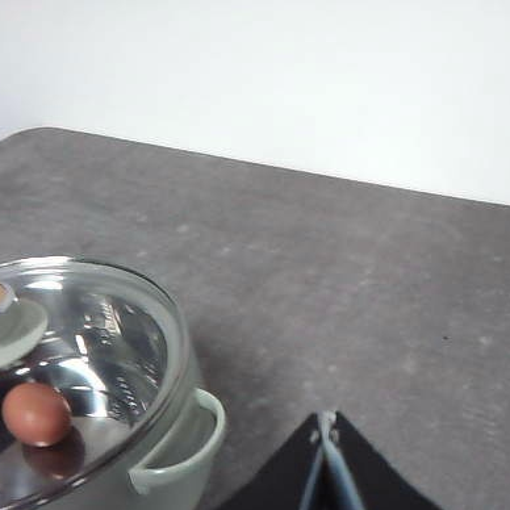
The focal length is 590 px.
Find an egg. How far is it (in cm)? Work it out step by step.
Pixel: (36, 413)
Opposite edges: (36, 383), (36, 446)
Apparent size = 446 - 383 = 63 px
Physical size ~ 4.5 cm
Distance from the camera = focal length * physical size / apparent size = 590 * 4.5 / 63 = 42.1 cm
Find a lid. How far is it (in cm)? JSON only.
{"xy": [92, 329], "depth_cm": 49.0}
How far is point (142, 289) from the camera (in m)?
0.456
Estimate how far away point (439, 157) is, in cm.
80.7
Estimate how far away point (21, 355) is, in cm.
36.0
